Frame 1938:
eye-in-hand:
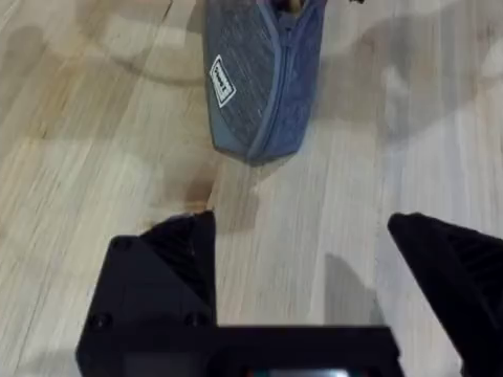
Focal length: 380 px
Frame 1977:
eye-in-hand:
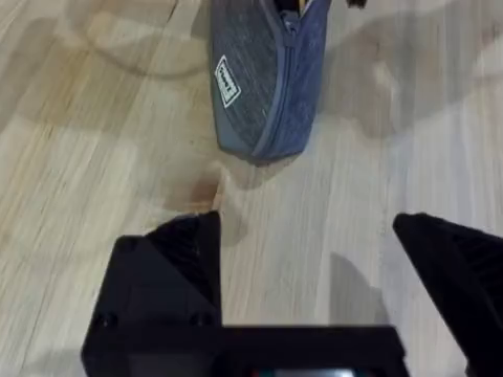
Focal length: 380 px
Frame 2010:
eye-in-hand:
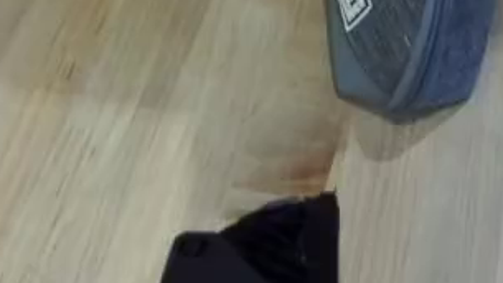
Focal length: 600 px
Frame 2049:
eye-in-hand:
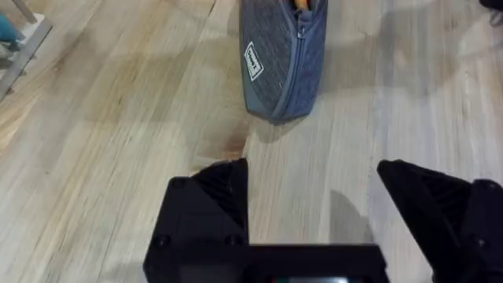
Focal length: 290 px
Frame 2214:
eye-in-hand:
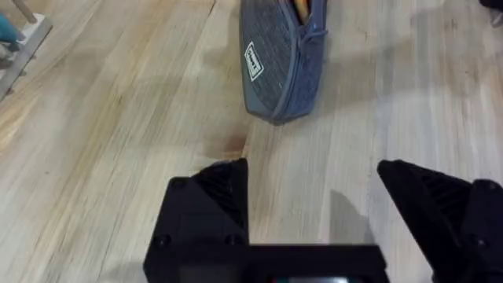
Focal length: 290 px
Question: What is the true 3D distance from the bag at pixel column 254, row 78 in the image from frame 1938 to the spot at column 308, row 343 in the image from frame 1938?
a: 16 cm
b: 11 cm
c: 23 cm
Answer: c

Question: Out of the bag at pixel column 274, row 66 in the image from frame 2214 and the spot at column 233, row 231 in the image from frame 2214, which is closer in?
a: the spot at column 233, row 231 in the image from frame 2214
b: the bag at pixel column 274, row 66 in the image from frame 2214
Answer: a

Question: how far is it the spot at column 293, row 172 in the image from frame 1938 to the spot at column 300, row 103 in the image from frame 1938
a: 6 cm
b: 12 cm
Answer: a

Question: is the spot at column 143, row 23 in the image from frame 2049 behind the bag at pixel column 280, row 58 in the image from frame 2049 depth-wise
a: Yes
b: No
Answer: a

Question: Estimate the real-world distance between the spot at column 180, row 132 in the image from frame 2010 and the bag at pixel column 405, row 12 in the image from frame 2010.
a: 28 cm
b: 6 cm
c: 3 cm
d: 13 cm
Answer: d

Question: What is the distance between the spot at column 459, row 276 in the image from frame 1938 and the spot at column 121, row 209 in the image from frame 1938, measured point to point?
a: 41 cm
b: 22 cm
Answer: b

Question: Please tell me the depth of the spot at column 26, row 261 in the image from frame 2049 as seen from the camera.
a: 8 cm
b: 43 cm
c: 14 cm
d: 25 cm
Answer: d

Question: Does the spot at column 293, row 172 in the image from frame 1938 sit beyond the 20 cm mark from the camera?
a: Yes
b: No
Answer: a

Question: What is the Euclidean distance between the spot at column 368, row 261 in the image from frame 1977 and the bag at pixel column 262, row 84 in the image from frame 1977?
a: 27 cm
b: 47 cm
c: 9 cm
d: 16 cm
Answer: d

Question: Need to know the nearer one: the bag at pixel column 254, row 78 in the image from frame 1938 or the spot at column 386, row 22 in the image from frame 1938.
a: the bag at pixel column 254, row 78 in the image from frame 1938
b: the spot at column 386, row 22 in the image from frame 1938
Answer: a

